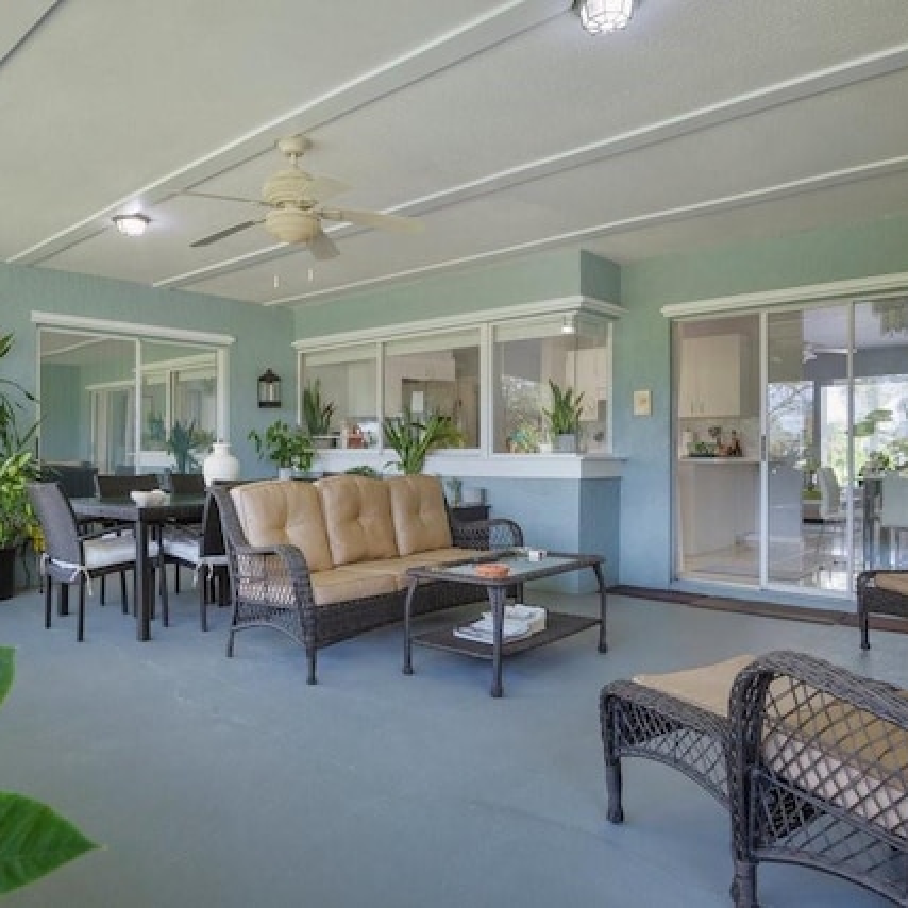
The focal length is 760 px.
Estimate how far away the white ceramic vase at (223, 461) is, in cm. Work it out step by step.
Opposite edges: (221, 441), (221, 482)
True size ≈ 25.9 cm
Size in pixels = 482 − 441 = 41 px
Distance from the camera = focal length × true size ÷ size in pixels = 760 × 25.9 ÷ 41 = 480.1 cm
